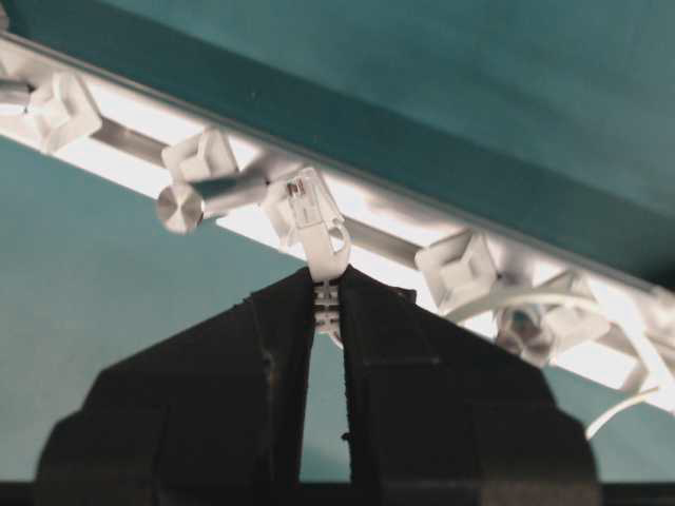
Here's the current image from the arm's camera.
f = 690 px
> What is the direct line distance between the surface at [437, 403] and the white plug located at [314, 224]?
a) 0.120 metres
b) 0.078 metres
b
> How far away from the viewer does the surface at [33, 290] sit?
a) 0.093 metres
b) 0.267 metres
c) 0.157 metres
b
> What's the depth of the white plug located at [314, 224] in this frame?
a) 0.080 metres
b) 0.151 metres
b
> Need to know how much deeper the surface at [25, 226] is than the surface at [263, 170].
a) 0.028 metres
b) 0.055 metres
b
